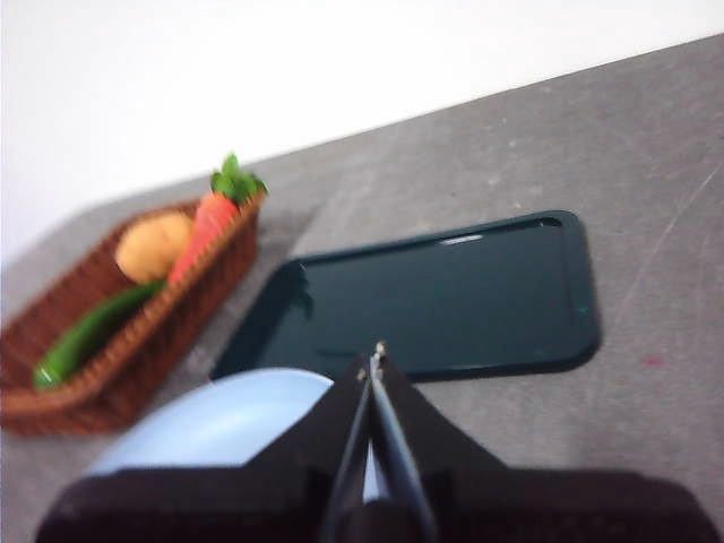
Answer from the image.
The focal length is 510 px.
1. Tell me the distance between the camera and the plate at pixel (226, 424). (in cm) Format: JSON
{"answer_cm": 32.8}
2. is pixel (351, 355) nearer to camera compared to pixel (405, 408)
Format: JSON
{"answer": false}
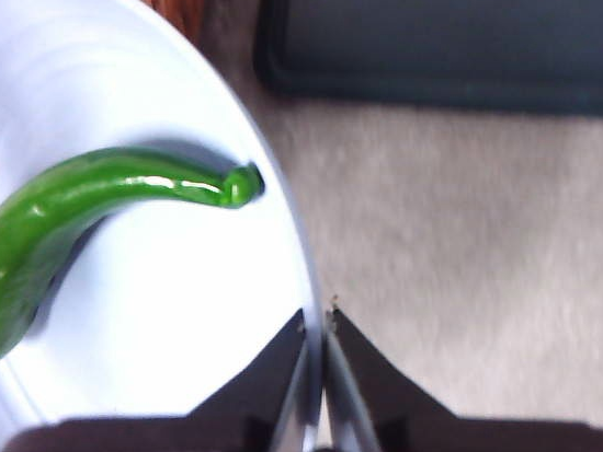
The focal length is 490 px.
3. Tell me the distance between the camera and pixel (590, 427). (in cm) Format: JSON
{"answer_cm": 5.7}
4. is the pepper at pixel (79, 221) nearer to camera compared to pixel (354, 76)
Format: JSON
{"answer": true}
